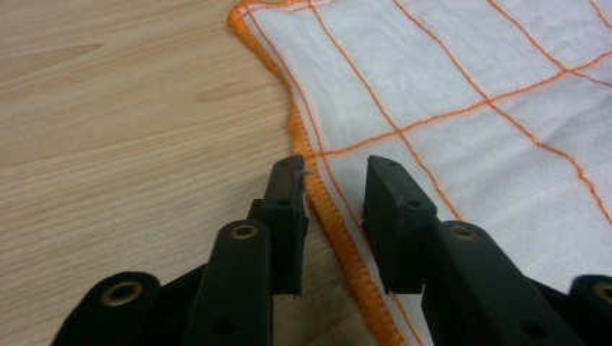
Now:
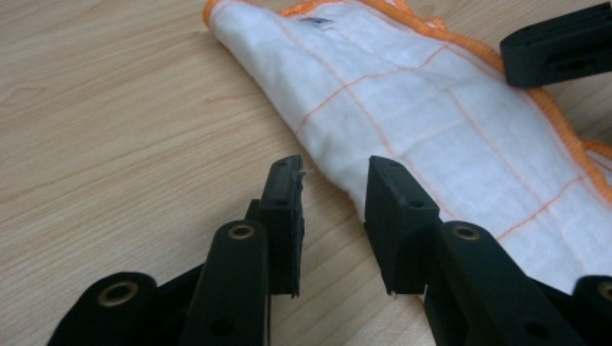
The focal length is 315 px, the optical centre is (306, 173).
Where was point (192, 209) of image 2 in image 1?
[425, 130]
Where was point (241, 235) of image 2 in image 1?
on the gripper
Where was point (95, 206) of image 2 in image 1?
[324, 111]
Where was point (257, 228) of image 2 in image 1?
on the gripper
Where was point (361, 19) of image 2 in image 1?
out of view
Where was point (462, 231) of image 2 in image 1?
on the gripper
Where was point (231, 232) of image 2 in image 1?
on the gripper
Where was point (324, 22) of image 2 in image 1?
out of view
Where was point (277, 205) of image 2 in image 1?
on the gripper
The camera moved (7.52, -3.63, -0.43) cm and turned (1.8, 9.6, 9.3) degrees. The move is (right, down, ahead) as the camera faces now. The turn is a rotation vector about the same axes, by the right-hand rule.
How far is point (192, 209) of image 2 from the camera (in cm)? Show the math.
Same point in image 1: (425, 130)
Lens distortion: small
Without the rotation = (425, 130) rotated by (-1.8, -9.6, -9.3) degrees = (360, 128)
Parallax in x = 360 - 192 = 168 px
Pixels from centre = 360 - 306 = 54 px
Depth = (focal length × move right - pixels from centre × move ahead) / parallax = (315 × 7.52 - 54 × (-0.43)) / 168 = (2368.8 - (-23.22)) / 168 = 2392.02 / 168 = 14.2 cm
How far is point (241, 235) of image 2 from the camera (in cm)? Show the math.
Same point in image 1: it moves with the camera, so can't triangulate
Depth by eye ≈ 7.2 cm
